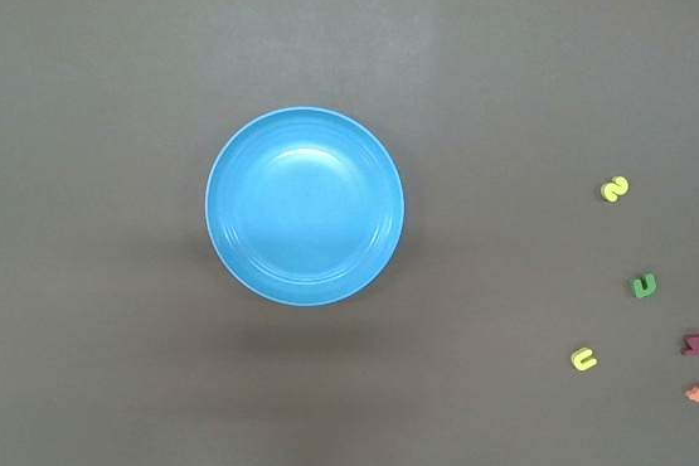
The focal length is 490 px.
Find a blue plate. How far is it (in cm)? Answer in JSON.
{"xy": [306, 189], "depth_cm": 49.7}
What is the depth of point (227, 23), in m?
0.45
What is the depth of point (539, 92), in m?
0.47
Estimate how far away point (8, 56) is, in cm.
45.7
